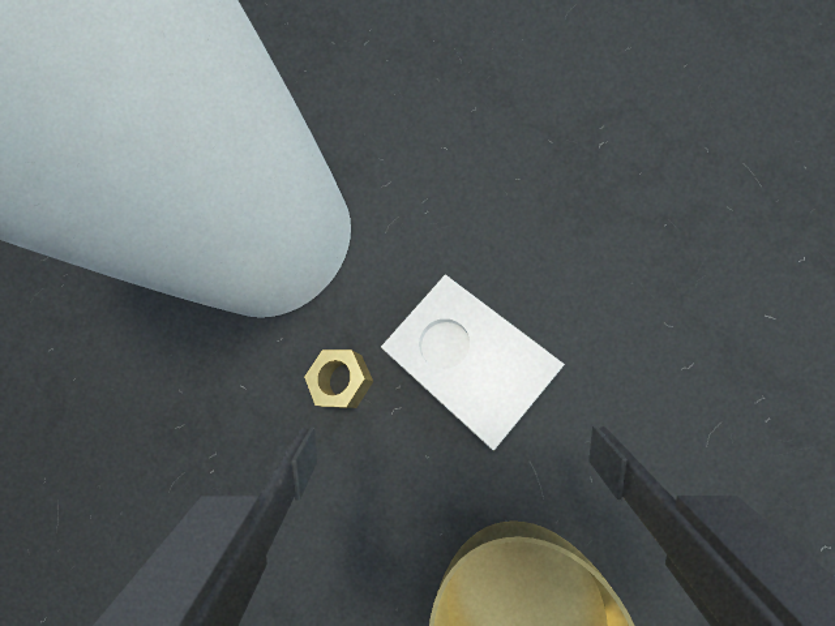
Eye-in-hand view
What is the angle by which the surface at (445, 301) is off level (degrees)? 0 deg
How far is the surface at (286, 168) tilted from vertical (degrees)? 3 deg
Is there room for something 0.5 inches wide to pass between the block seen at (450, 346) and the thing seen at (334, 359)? yes
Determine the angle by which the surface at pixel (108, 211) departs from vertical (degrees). 2 deg
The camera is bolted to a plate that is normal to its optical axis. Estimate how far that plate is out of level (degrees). 20 deg
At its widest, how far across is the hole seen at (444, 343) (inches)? 1.1 inches
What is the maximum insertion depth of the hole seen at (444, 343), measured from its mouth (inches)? 0.3 inches
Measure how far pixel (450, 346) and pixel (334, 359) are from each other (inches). 2.7 inches
